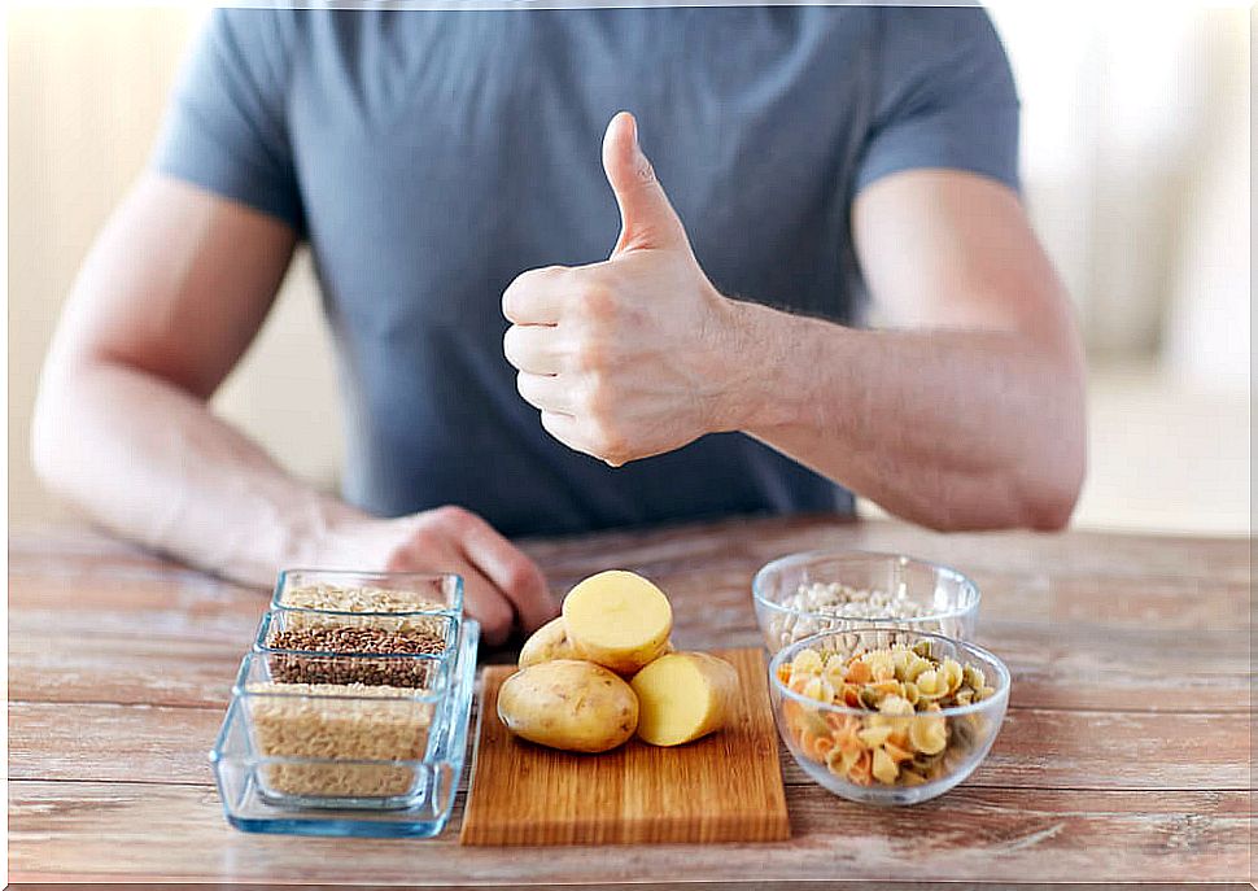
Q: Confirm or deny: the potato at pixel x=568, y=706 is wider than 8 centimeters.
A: nope
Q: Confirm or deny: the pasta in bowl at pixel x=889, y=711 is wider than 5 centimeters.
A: yep
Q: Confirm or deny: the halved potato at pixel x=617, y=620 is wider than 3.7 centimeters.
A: yep
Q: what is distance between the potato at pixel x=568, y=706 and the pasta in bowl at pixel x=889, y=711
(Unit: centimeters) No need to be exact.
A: about 17 centimeters
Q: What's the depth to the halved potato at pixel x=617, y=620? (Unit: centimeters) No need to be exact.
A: about 116 centimeters
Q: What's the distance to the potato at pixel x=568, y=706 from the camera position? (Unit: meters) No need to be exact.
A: about 1.12 meters
